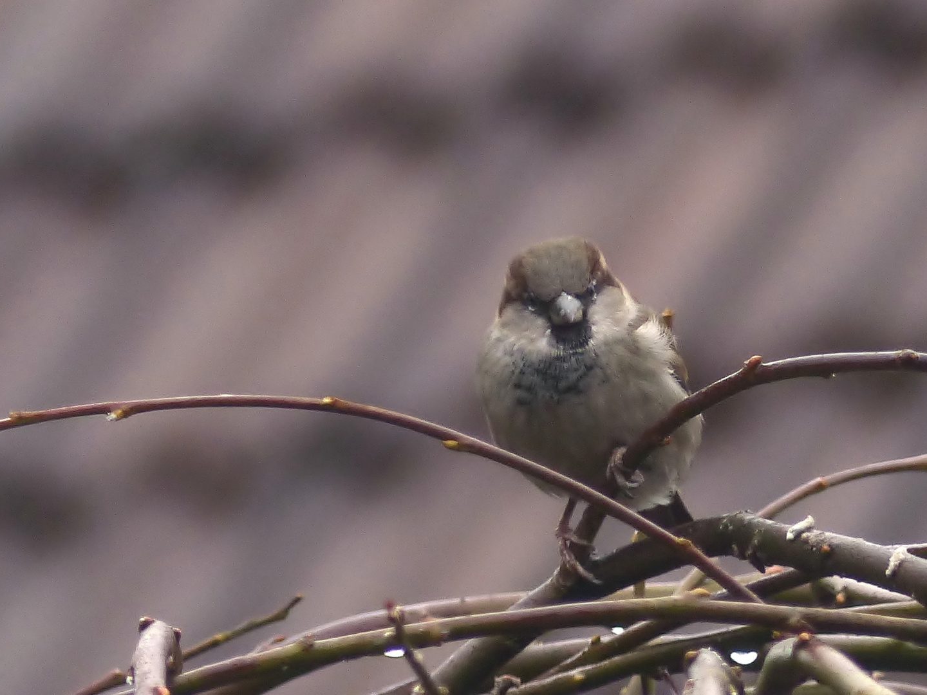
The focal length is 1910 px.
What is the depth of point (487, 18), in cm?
77.9
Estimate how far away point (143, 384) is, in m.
0.740
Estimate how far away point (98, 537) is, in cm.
71.3
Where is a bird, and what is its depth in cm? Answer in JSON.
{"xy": [584, 378], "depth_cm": 64.7}
